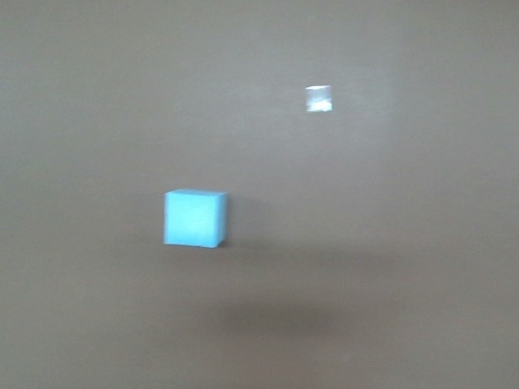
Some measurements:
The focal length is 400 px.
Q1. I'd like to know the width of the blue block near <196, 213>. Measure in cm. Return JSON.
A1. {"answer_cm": 7.2}

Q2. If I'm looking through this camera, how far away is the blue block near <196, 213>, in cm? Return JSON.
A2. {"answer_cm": 47.2}

